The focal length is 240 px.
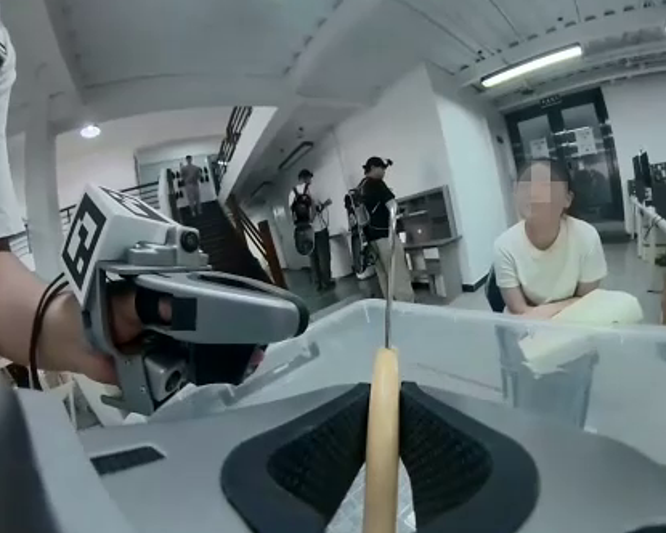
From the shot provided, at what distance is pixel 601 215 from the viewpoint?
214.5cm

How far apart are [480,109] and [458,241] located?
2012 millimetres

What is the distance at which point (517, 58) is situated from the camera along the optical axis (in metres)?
1.576

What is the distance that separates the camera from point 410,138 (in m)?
2.436

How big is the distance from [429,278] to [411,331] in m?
2.332

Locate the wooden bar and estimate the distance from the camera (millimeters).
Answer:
(381, 472), 76 millimeters

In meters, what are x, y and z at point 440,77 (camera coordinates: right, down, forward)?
(1.090, -2.158, 2.090)

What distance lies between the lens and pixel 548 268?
1.864 ft

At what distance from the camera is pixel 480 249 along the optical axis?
2.464m

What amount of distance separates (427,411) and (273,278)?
3987 mm

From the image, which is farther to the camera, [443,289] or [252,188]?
[252,188]

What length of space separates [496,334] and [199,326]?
28.1 centimetres

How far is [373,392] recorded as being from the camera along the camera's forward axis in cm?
9.5

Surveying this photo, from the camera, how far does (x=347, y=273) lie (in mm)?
3833

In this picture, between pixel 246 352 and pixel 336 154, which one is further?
pixel 336 154

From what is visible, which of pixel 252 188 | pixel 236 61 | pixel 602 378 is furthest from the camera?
pixel 252 188

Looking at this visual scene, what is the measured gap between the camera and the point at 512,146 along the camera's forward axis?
9.812 feet

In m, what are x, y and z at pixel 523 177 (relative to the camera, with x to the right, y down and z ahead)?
(0.548, -0.271, 0.534)
